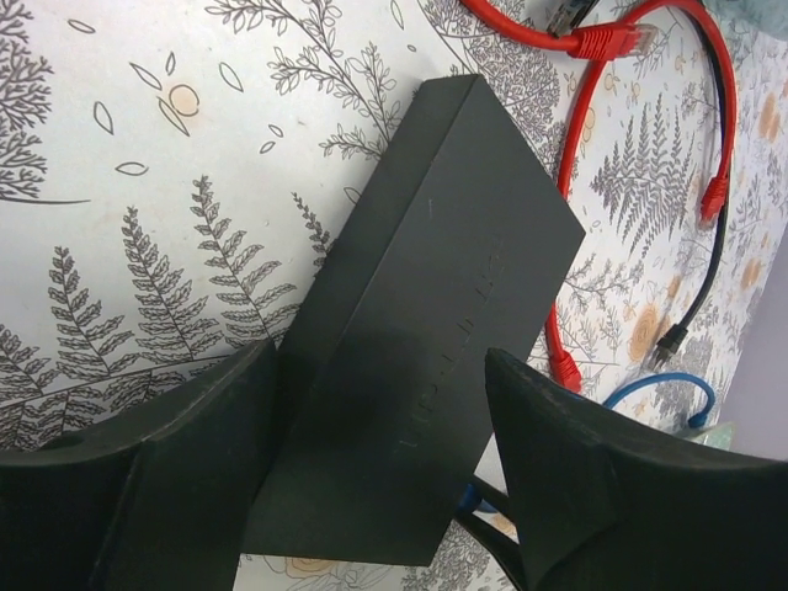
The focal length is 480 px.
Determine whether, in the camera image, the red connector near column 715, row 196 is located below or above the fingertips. above
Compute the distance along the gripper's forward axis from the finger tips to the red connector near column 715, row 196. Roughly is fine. 8 in
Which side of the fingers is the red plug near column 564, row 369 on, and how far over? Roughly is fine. right by 4 in
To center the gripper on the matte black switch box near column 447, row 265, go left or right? right
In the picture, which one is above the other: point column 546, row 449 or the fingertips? the fingertips
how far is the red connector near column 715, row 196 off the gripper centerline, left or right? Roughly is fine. right by 10 in
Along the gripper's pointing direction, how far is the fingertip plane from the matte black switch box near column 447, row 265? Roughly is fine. 1 in
